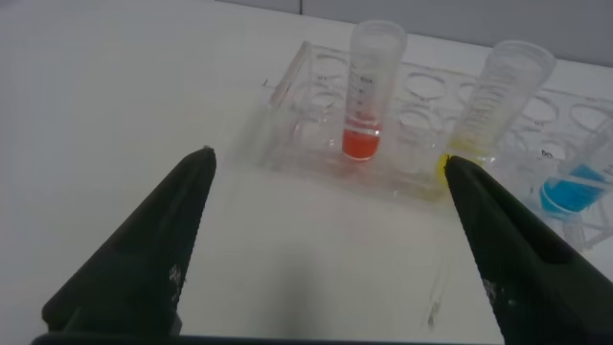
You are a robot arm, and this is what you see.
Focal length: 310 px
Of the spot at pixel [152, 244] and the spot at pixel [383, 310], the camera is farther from the spot at pixel [383, 310].
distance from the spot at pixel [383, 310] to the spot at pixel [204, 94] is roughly 27.0 centimeters
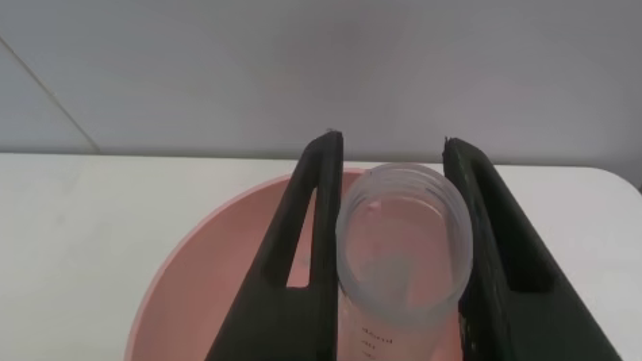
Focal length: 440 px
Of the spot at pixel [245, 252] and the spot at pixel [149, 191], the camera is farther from the spot at pixel [149, 191].
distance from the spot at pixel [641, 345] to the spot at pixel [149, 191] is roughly 31.6 centimeters
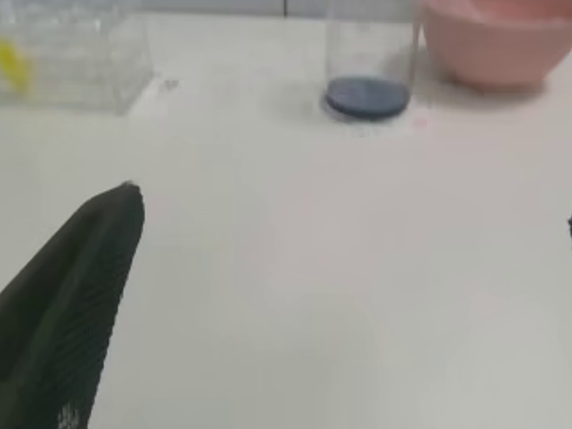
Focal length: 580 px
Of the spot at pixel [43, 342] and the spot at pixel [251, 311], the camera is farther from the spot at pixel [251, 311].
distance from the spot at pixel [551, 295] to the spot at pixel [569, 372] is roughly 5.5 centimeters
